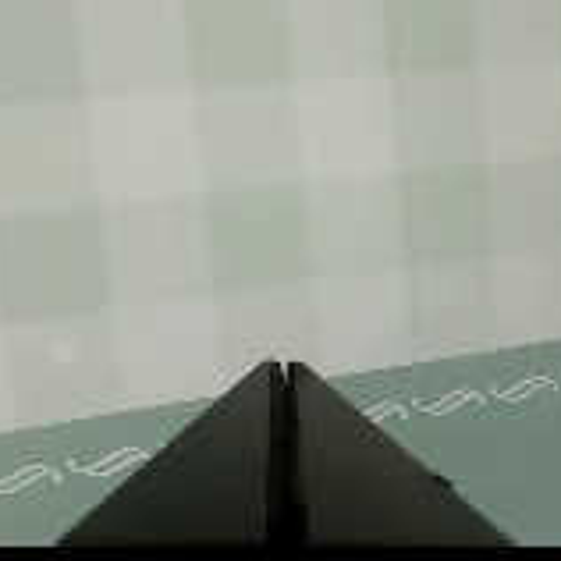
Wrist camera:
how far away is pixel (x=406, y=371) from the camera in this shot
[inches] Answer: That's 13.9 inches.
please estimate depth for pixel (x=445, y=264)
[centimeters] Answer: 35.2 centimeters, roughly.
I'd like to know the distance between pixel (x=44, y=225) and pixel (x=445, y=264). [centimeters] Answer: Roughly 16.0 centimeters.
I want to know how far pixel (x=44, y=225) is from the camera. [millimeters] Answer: It's roughly 316 millimeters from the lens.
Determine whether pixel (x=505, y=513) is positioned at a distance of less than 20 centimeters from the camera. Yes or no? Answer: no
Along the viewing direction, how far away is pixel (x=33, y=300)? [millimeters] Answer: Close to 317 millimeters.
